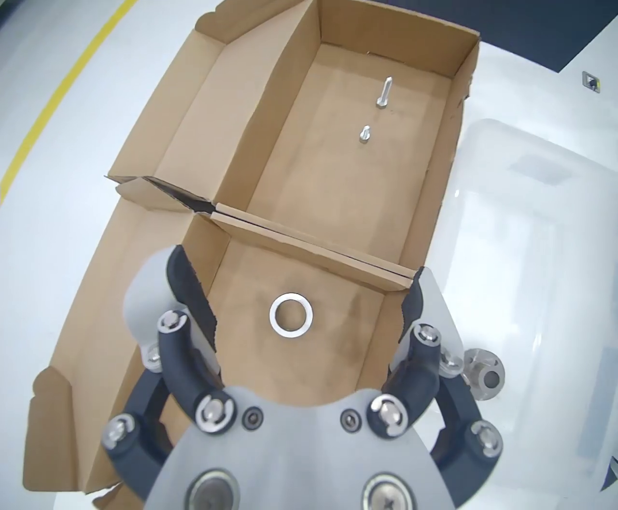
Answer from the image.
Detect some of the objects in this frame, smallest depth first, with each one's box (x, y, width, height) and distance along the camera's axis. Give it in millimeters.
1. round metal flange: [186, 470, 54, 40]; 48 mm
2. silver metal bolt: [363, 473, 51, 37]; 48 mm
3. silver metal bolt: [379, 401, 22, 25]; 57 mm
4. silver metal bolt: [202, 399, 22, 24]; 58 mm
5. silver metal bolt: [471, 420, 32, 38]; 60 mm
6. silver metal bolt: [101, 413, 34, 37]; 62 mm
7. silver metal bolt: [162, 311, 18, 17]; 77 mm
8. round metal flange: [462, 349, 44, 52]; 233 mm
9. silver metal bolt: [359, 125, 11, 18]; 296 mm
10. silver metal bolt: [376, 77, 17, 32]; 305 mm
11. cardboard box: [24, 0, 455, 492]; 306 mm

